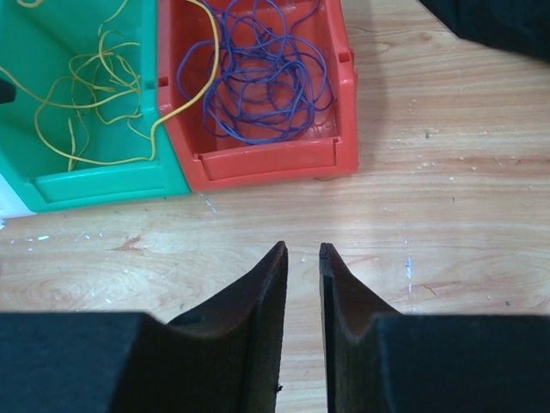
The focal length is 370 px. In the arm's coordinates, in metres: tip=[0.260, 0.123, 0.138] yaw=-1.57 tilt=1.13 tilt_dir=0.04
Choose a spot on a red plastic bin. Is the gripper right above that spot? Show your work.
Red plastic bin: pixel (223, 163)
Where the gripper would land: (327, 275)
Offset right in the image ≈ -0.068 m
Offset up in the image ≈ 0.073 m
Image right, in the arm's axes = (cos(yaw), sin(yaw)) = (cos(-1.57), sin(-1.57)) = (0.001, -1.000)
Image up, in the arm's axes = (-sin(yaw), cos(yaw)) = (1.000, 0.001)
Move = offset right × image right + offset up × image up = -0.068 × (0.001, -1.000) + 0.073 × (1.000, 0.001) = (0.073, 0.068) m
New position = tip + move = (0.260, 0.123) + (0.073, 0.068) = (0.333, 0.191) m
Length of the move = √(0.073² + 0.068²) = 0.100 m
Lined up (within 0.02 m)? 0.100 ≥ 0.02, so no
